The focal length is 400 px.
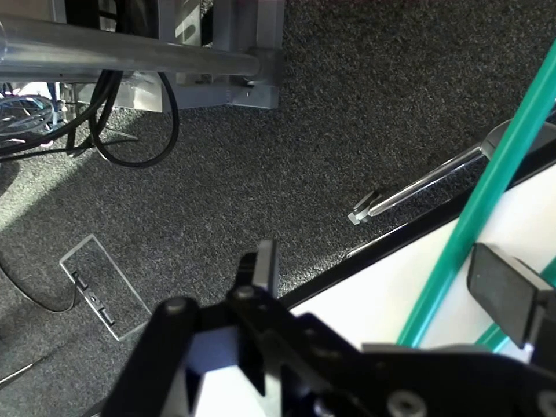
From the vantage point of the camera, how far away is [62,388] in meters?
1.565

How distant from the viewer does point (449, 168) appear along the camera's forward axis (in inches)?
29.35

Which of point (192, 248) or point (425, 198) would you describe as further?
point (192, 248)

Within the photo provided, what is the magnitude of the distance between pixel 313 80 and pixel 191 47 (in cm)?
39.1

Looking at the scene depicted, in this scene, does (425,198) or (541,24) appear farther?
(425,198)

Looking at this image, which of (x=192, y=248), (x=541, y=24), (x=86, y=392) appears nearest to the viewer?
(x=541, y=24)

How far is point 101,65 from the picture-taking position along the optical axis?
0.410 metres

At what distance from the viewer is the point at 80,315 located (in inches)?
55.20

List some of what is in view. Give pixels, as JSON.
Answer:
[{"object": "slim green plastic clothes hanger", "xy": [500, 159]}]

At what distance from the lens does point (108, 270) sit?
4.231 ft

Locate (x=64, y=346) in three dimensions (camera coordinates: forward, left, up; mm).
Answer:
(1482, 776, -502)

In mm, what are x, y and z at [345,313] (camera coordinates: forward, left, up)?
(181, -31, -48)

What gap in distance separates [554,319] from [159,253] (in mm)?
1179

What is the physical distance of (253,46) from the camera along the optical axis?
0.828 m

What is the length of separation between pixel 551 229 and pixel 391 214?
78.0cm

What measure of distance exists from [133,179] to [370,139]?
67.7cm

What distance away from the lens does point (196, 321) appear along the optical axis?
0.355ft

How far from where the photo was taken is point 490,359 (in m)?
0.083
